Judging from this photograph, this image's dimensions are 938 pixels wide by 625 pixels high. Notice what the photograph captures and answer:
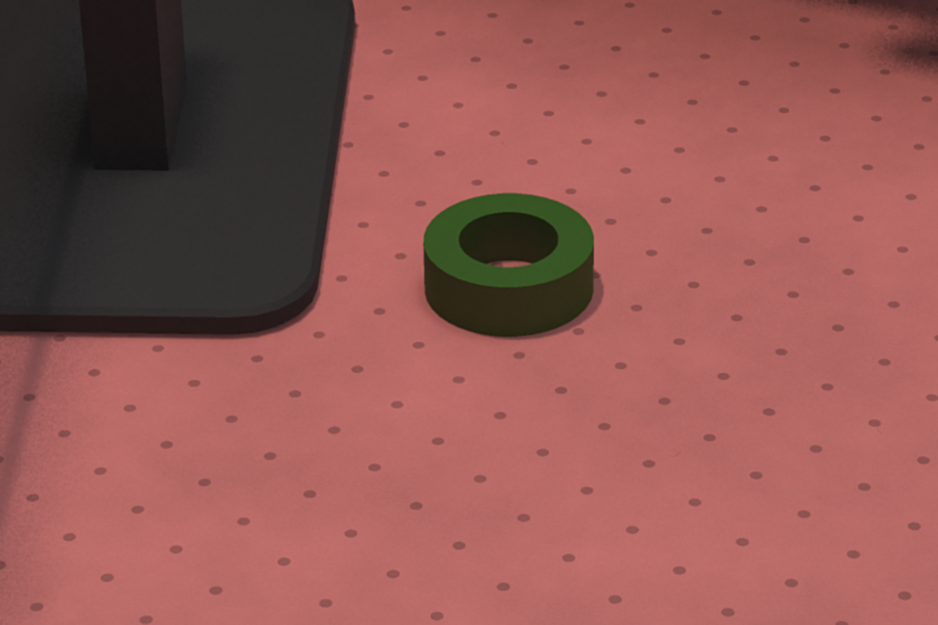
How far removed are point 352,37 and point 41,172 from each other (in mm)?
139

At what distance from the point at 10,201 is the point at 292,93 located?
113 millimetres

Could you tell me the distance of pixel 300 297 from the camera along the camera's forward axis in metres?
1.061

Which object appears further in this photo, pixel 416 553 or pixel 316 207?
pixel 316 207

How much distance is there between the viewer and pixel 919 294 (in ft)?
3.517

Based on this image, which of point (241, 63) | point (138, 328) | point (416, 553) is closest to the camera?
point (416, 553)

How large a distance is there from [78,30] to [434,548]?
1.030ft

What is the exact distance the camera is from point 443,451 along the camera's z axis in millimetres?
1007

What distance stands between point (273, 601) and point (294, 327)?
13.6 centimetres

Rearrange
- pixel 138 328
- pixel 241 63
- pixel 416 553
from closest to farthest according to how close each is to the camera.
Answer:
pixel 416 553 → pixel 138 328 → pixel 241 63

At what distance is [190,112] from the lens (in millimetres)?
1151

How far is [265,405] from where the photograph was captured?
1.027 m

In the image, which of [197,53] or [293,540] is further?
[197,53]

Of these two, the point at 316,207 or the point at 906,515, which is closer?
the point at 906,515

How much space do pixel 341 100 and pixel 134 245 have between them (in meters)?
0.113

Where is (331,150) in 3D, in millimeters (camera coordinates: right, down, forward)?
(-46, -55, 1131)

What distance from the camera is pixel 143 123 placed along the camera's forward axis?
1.110 m

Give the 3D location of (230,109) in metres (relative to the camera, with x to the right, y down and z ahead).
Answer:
(-0.082, -0.070, 1.152)

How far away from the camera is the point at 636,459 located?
1.002 m

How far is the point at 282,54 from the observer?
3.881ft

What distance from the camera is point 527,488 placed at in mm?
991

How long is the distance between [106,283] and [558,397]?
152 millimetres

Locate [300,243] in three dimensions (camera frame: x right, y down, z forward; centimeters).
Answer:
(-5.5, -2.2, 108.3)
